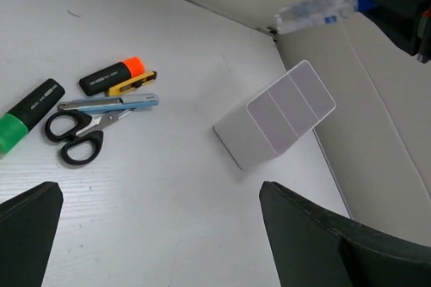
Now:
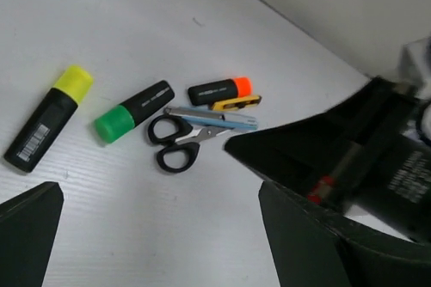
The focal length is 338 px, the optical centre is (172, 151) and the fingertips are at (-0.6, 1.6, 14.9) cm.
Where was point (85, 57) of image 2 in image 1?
out of view
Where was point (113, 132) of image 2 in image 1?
[6, 142]
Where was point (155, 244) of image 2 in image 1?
[79, 236]
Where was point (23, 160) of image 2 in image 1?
out of view
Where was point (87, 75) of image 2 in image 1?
out of view
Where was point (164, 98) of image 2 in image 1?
[54, 96]
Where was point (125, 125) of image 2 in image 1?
[17, 132]
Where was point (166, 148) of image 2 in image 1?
[68, 143]
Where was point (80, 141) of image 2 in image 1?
out of view
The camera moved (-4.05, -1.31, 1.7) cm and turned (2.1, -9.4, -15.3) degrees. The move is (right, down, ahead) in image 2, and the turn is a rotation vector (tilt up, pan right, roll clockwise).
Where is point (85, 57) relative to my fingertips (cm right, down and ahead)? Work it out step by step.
Match in image 1: out of view, so can't triangulate
Depth ~ 32.8 cm
Right of the camera ~ -8.5 cm
Down from the camera ~ -9.3 cm
Offset = (right, down, depth) - fingertips = (-8.5, -9.3, 32.8) - (-0.6, 1.6, 14.9) = (-7.9, -10.9, 17.9) cm
Would closing now pinch that exact spot? no
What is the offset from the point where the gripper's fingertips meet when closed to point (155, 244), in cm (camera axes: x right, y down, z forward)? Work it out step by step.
Match in image 1: (79, 236)
Lens distortion: small
Corrected for the turn = (79, 236) rotated by (-2.1, 9.4, 15.3) degrees = (115, 226)
Parallax in x = 115 - 155 = -40 px
Pixels from centre = 115 - 172 = -57 px
Depth = (focal length * move right - pixels from centre * move ahead) / parallax = (338 * (-4.05) - (-57) * 1.7) / (-40) = (-1368.9 - (-96.9)) / (-40) = -1272 / (-40) = 31.8 cm
Right of the camera = (x - centre x) * depth / focal length = (155 - 172) * 31.8 / 338 = -1.6 cm
Down from the camera = (y - centre y) * depth / focal length = (244 - 151) * 31.8 / 338 = 8.7 cm
Offset = (right, down, depth) - fingertips = (-1.6, 8.7, 31.8) - (-0.6, 1.6, 14.9) = (-1.0, 7.1, 16.9) cm
Would closing now pinch that exact spot? no
